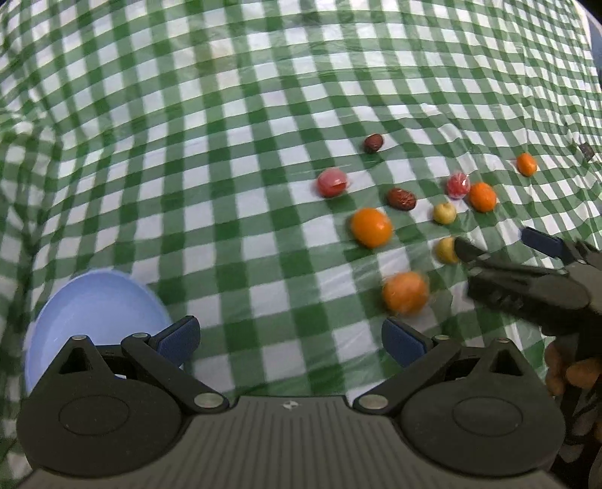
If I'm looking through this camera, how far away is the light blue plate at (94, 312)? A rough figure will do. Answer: 23 centimeters.
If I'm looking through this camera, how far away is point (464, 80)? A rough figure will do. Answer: 37 centimeters.
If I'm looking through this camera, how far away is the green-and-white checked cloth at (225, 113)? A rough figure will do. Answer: 37 centimeters.
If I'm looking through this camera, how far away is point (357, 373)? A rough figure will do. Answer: 21 centimeters.
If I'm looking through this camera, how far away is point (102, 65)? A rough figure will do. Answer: 30 centimeters.
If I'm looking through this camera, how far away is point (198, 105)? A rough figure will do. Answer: 37 centimeters.
